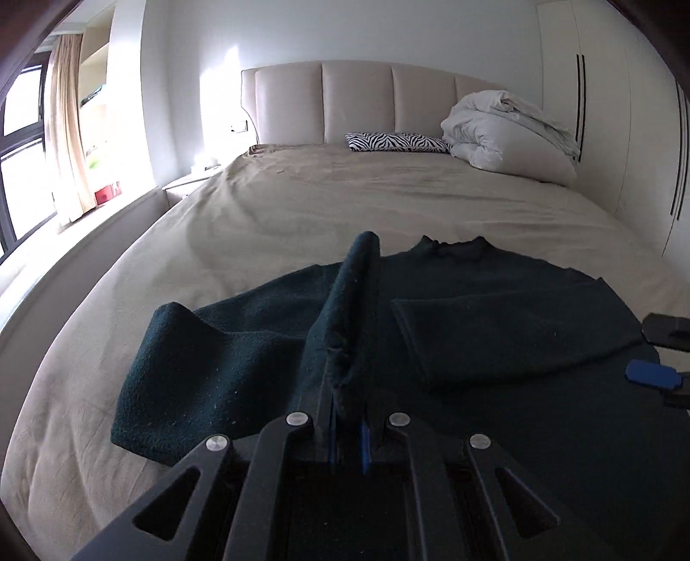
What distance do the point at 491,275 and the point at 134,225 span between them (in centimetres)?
169.0

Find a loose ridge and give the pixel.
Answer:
[177, 319]

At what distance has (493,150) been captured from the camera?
2.845ft

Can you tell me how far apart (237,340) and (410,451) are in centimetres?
18.2

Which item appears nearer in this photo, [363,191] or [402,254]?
[402,254]

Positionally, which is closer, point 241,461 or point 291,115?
point 241,461

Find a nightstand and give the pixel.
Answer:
(186,188)

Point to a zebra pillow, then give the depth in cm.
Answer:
(397, 141), 127.4 cm

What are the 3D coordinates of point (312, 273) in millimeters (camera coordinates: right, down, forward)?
(-37, -27, 300)

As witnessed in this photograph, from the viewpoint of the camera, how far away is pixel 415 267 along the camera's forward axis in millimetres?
319

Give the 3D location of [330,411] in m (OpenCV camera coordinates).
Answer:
(-0.005, 0.040, 0.086)

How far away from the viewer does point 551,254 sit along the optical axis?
0.367 metres

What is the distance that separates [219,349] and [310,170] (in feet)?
2.776

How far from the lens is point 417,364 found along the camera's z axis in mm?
198

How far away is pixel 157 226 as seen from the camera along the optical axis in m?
0.502

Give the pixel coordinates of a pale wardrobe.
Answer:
(613, 108)

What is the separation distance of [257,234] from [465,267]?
32.6cm

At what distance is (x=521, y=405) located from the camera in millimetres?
166

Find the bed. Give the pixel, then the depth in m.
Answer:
[302,207], 0.511 m

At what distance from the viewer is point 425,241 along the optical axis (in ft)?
1.199

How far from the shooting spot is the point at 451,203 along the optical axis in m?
0.551

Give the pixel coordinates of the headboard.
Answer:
(367, 104)
